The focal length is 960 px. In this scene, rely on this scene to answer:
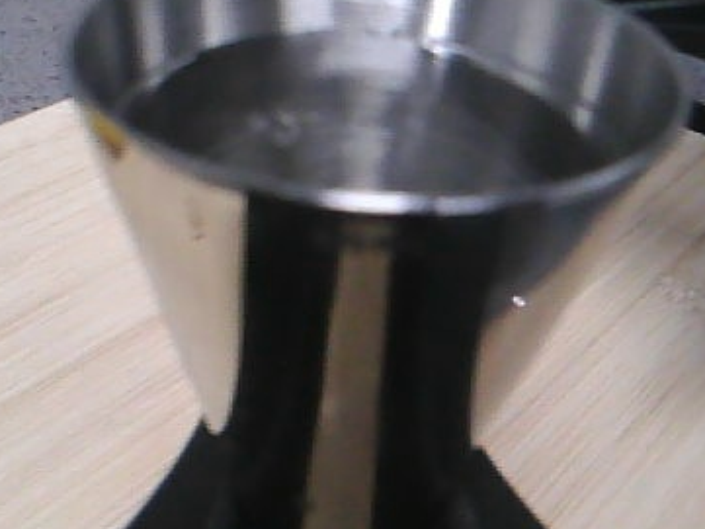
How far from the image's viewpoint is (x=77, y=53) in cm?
8.0

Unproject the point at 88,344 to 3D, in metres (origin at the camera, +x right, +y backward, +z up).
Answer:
(-0.062, -0.229, -0.019)

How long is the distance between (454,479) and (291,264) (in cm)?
3.2

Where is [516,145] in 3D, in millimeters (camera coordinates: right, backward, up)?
(15, -90, 11)

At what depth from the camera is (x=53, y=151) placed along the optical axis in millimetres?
287

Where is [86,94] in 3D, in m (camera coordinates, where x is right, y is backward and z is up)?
(-0.021, -0.074, 0.013)

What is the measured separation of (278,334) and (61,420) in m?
0.156

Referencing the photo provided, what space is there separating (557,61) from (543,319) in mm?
30

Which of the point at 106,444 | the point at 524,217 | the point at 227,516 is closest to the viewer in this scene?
the point at 524,217

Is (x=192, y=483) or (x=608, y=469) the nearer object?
(x=192, y=483)

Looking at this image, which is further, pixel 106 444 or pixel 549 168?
pixel 106 444

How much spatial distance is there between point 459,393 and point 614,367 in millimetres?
172

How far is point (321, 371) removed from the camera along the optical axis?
2.76 inches

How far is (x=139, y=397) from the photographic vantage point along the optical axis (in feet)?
0.713

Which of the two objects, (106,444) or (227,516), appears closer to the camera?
(227,516)

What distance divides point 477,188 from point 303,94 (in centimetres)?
2.0

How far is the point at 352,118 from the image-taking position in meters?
0.093

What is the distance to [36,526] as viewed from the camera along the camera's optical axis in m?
0.190

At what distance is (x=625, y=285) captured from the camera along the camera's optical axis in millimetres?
260

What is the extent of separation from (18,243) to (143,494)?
89mm

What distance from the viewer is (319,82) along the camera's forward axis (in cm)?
9.4

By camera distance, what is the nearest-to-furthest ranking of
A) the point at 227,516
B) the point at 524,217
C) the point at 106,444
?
the point at 524,217 < the point at 227,516 < the point at 106,444

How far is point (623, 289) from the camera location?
0.849 feet
